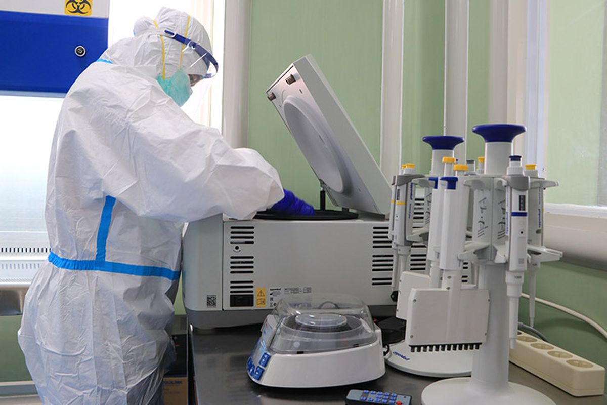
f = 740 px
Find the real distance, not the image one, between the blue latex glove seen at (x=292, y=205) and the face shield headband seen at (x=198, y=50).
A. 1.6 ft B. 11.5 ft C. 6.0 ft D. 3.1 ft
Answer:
A
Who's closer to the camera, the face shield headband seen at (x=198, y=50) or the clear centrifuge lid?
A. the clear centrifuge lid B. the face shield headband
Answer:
A
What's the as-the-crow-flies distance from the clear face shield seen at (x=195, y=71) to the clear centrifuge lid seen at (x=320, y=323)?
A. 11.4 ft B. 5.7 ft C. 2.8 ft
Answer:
C
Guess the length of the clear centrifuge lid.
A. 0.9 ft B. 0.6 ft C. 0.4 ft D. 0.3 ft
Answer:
B
